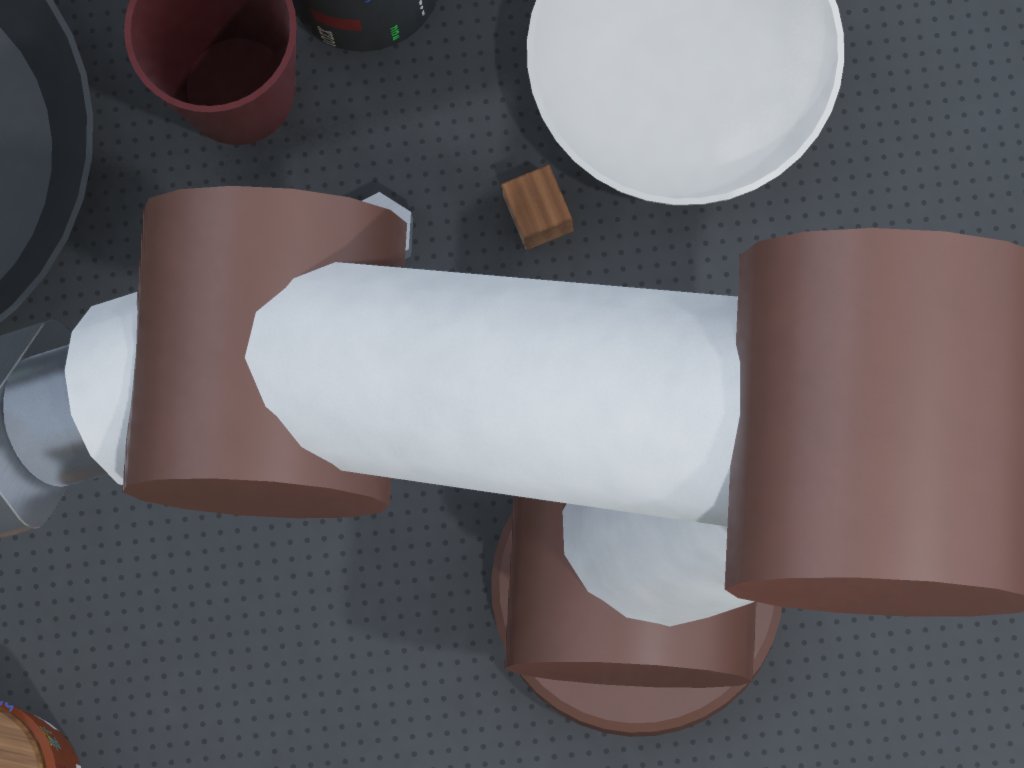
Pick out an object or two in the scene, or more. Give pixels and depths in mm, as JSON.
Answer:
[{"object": "block", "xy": [537, 207], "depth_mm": 1700}, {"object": "bowl", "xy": [685, 89], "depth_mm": 1732}]

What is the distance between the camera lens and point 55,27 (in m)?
1.713

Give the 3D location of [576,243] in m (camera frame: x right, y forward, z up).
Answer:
(0.032, 1.725, 0.069)

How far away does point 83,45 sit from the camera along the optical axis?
1.753 m

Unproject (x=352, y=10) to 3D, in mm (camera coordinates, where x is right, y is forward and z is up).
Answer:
(-76, 1669, 177)

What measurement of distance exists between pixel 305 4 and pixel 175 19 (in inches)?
2.51

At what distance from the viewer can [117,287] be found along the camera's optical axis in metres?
1.731

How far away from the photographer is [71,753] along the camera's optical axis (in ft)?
5.477

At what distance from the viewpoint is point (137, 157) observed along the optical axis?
5.714 feet

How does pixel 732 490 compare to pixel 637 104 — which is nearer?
pixel 732 490

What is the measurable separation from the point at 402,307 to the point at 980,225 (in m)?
0.500

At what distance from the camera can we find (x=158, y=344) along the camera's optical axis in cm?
136.2

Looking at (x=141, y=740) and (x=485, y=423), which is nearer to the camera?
(x=485, y=423)

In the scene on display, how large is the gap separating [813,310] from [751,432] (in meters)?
0.046

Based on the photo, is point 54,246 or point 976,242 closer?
point 976,242

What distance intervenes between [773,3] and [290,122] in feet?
0.804

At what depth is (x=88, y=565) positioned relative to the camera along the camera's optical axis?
170.7cm

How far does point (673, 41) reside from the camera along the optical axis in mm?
1737
